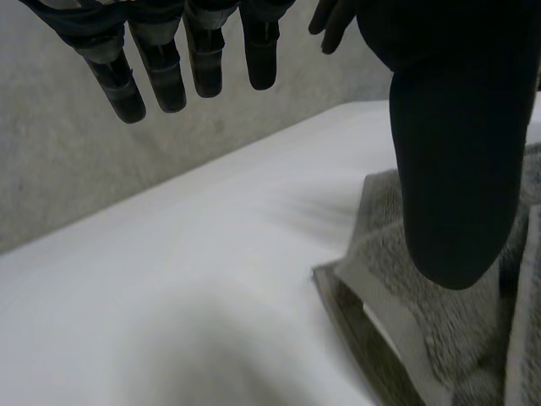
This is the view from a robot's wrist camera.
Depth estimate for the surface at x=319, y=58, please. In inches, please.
Looks like 37.4 inches.

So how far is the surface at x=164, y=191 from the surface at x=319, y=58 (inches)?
Approximately 23.3 inches.

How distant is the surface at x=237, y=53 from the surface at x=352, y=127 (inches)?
It comes to 12.9 inches.

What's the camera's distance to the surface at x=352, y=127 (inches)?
30.0 inches from the camera.

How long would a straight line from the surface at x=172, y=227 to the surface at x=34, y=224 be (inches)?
approx 12.3 inches

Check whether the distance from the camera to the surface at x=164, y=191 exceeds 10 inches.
Yes

